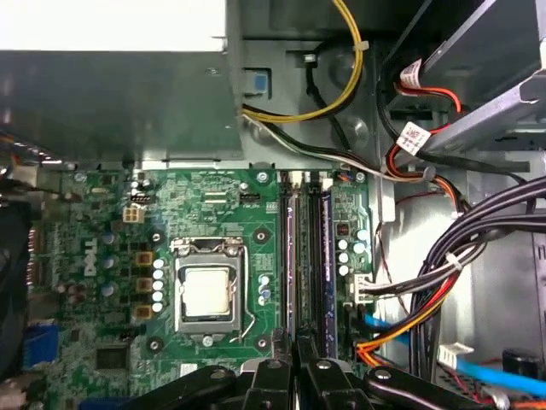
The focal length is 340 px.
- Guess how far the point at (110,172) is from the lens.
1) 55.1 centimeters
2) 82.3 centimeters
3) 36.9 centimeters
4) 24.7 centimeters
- 4) 24.7 centimeters
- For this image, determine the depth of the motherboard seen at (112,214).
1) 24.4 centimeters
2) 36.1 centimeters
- 1) 24.4 centimeters
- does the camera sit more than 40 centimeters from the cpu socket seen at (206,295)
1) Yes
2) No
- 2) No
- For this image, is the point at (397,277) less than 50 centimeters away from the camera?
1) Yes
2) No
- 1) Yes
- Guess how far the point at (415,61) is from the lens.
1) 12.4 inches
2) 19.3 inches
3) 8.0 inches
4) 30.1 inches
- 3) 8.0 inches
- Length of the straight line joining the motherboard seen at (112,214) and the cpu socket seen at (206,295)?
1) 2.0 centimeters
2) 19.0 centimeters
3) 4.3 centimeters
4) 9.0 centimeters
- 4) 9.0 centimeters
